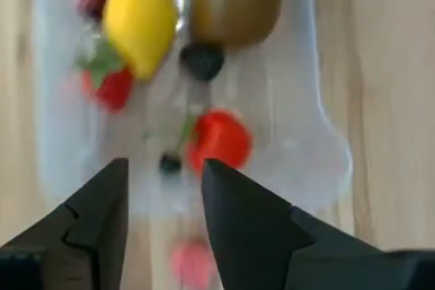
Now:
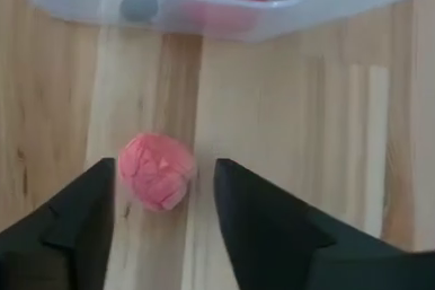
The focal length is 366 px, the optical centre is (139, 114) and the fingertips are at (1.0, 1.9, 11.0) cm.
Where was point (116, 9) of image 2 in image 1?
[157, 168]
